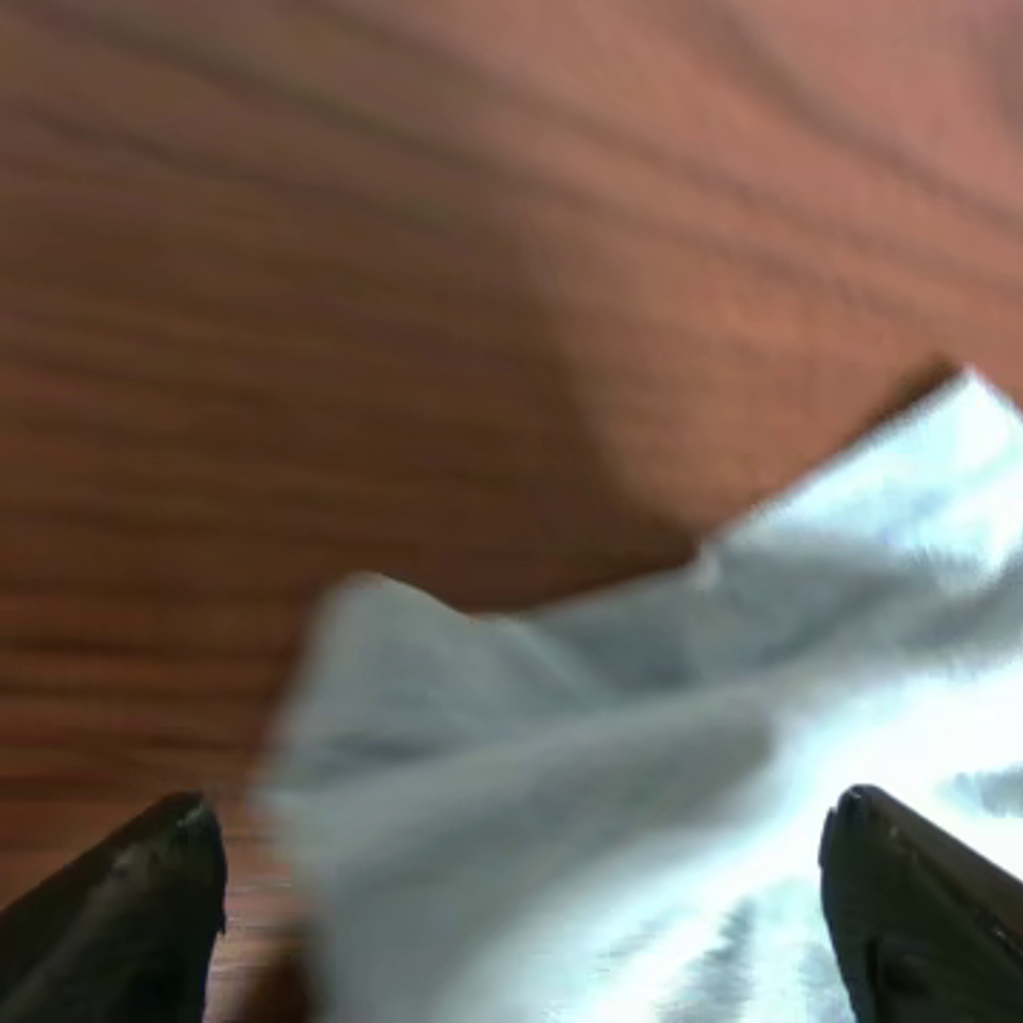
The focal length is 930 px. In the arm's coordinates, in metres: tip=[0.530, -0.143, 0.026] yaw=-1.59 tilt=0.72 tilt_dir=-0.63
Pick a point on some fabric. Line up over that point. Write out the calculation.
Fabric: at (565, 767)
Where the gripper would land: (406, 785)
Offset right in the image ≈ 0.025 m
Offset up in the image ≈ 0.000 m
Image right, in the arm's axes = (cos(yaw), sin(yaw)) = (cos(-1.59), sin(-1.59)) = (-0.019, -1.000)
Image up, in the arm's axes = (-sin(yaw), cos(yaw)) = (1.000, -0.019)
Move = offset right × image right + offset up × image up = 0.025 × (-0.019, -1.000) + 0.000 × (1.000, -0.019) = (0.000, -0.025) m
New position = tip + move = (0.530, -0.143) + (0.000, -0.025) = (0.530, -0.168) m
Distance to move = √(0.000² + (-0.025)²) = 0.025 m
Lined up to begin with (within 0.02 m)? 0.025 ≥ 0.02, so no
